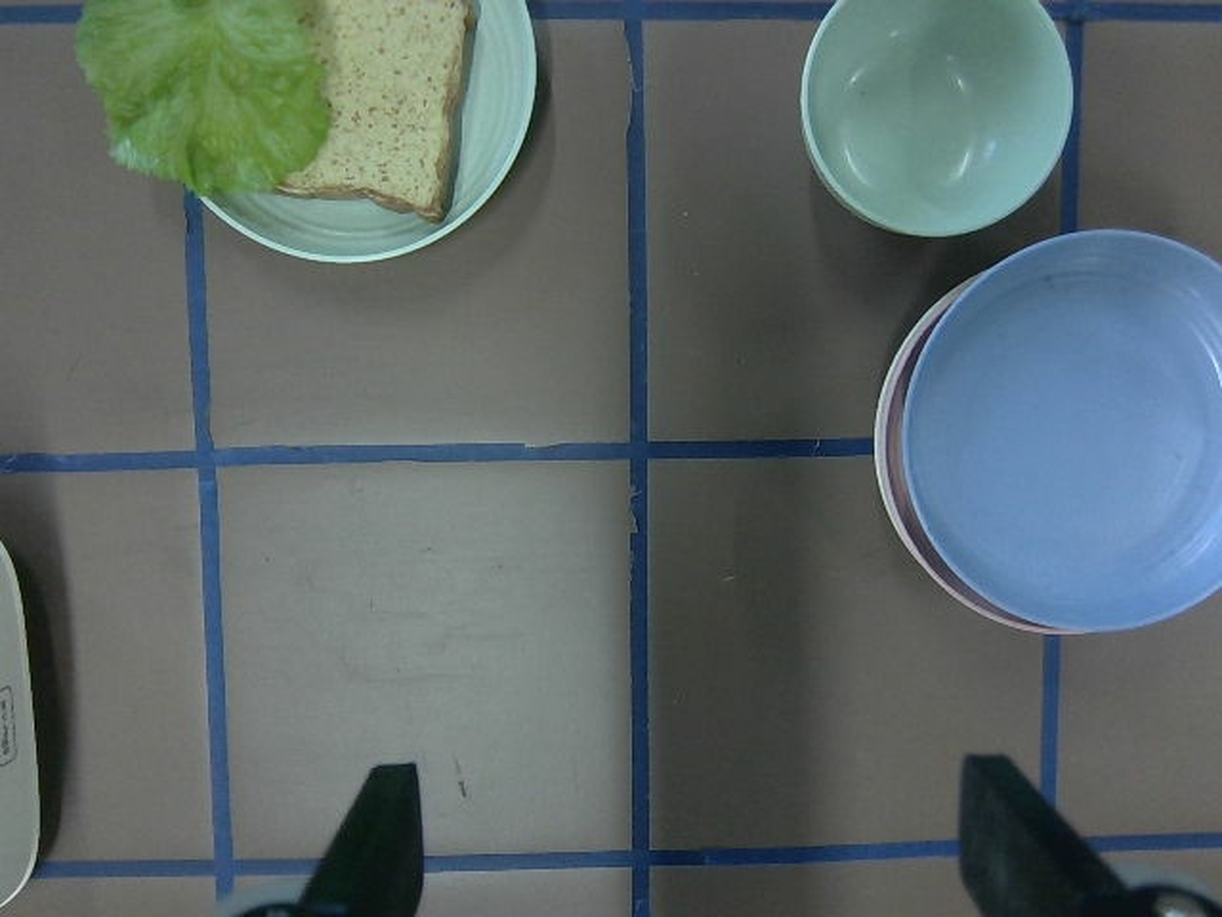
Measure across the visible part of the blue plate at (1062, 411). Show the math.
Physical size ≈ 20.3 cm
Edge pixels: (1062, 237), (1062, 627)
Size in the image = 627 − 237 = 390 px
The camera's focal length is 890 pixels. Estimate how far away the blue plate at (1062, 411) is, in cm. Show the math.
Distance from the camera = focal length × physical size ÷ size in the image = 890 × 20.3 ÷ 390 = 46.3 cm
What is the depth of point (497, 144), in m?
0.473
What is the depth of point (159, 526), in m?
0.498
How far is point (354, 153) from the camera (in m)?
0.461
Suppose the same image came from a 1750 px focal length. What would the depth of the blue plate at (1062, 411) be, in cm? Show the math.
Distance from the camera = focal length × physical size ÷ size in the image = 1750 × 20.3 ÷ 390 = 91.1 cm
